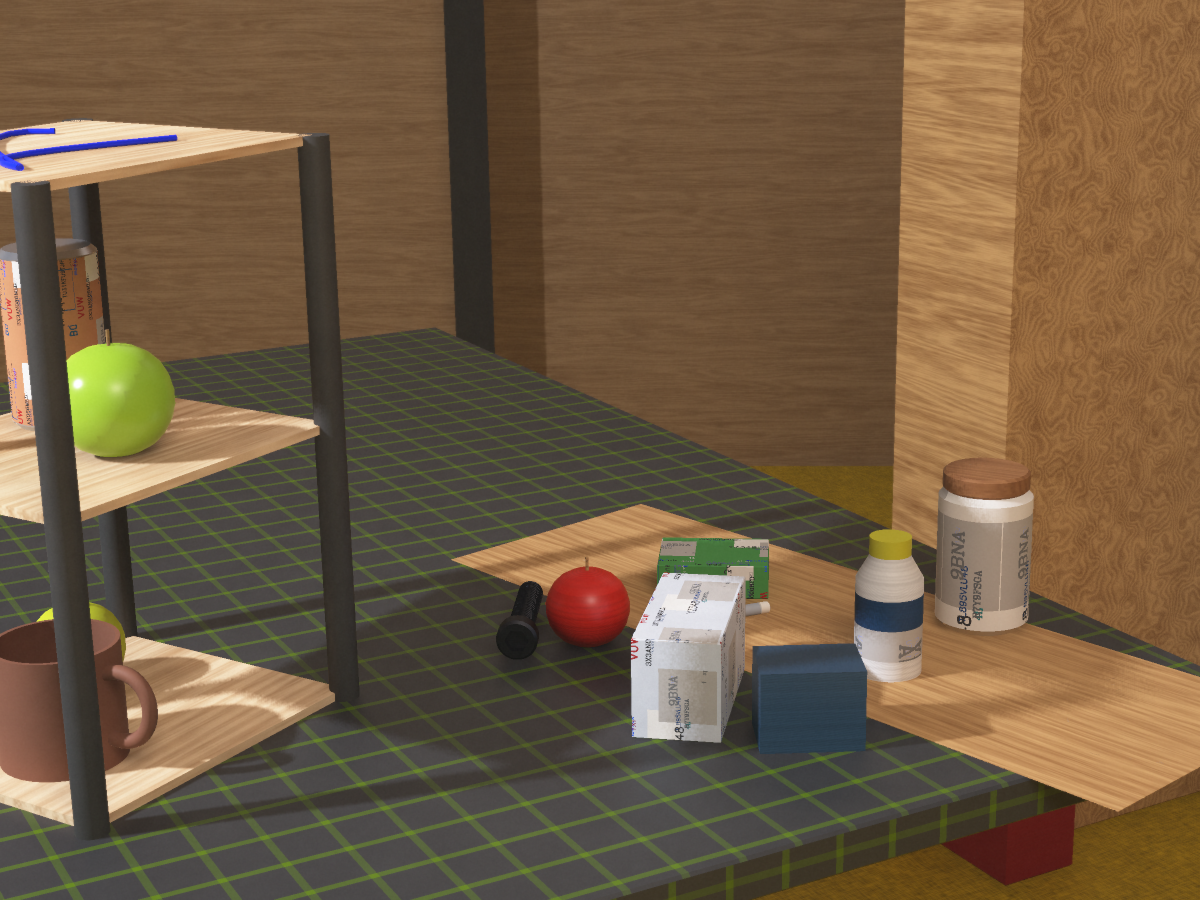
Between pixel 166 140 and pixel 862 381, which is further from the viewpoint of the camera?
pixel 862 381

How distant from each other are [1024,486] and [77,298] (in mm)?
692

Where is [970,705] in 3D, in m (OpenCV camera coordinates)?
(0.256, 0.177, 1.360)

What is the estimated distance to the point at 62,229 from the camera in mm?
4719

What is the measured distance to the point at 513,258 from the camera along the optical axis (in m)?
4.676

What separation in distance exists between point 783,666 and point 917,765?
107mm

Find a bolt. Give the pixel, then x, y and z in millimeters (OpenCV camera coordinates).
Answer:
(521, 624), at (-58, 128, 1446)

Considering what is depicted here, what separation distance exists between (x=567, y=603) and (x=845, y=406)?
334.3cm

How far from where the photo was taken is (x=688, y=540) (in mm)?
1628

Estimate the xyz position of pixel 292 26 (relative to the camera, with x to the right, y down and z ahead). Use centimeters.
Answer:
(-71.3, -98.1, 455.6)

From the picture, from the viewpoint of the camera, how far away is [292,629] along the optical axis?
59.98 inches

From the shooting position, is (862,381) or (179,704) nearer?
(179,704)

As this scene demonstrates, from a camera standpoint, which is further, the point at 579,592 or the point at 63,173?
the point at 579,592

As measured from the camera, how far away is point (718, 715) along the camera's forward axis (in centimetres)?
130.1

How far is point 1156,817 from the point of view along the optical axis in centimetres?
295.3

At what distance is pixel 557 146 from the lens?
4597mm

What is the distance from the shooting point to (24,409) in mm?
1324

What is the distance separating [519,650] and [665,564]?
17.2 cm
